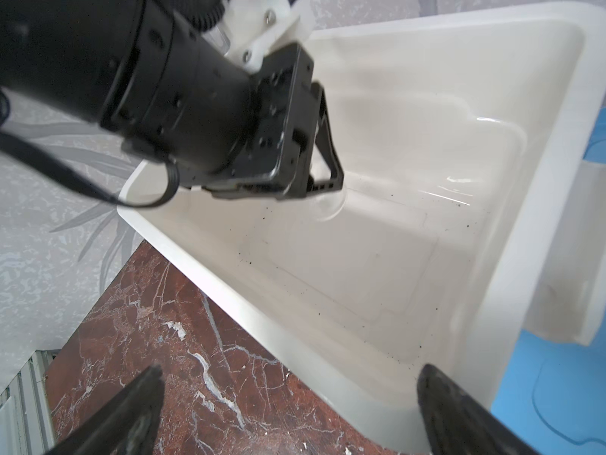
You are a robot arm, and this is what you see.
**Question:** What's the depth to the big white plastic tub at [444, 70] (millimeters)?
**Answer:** 208 mm

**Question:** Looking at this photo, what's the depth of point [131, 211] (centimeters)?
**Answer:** 22.7 cm

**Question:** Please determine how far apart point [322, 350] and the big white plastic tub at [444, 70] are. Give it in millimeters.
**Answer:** 215 mm

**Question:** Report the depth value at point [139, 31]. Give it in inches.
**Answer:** 3.6 in

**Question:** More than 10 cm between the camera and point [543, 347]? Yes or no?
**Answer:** yes

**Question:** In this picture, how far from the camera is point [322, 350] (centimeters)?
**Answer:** 12.3 cm

